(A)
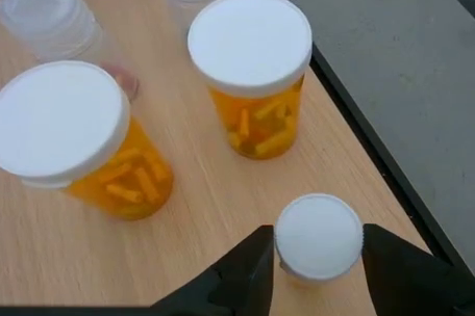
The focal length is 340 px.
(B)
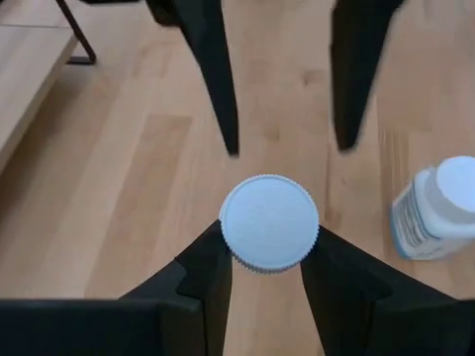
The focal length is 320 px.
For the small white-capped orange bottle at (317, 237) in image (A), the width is 2.5 cm.
